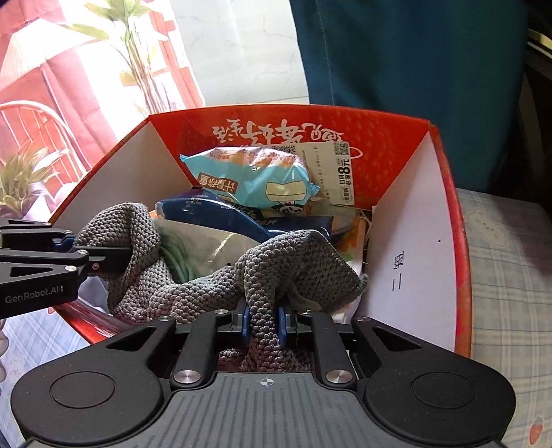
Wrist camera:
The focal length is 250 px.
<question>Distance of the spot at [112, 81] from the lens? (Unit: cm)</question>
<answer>I'd say 50.2 centimeters.</answer>
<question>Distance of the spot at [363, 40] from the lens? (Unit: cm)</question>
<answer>I'd say 20.7 centimeters.</answer>
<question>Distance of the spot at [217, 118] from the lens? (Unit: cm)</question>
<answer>I'd say 24.1 centimeters.</answer>
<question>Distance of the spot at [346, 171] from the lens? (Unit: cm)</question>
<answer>I'd say 23.3 centimeters.</answer>
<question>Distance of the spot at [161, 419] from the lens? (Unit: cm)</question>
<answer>I'd say 4.1 centimeters.</answer>
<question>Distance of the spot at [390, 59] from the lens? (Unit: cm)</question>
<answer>I'd say 21.1 centimeters.</answer>
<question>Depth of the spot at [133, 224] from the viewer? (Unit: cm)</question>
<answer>I'd estimate 17.5 centimeters.</answer>
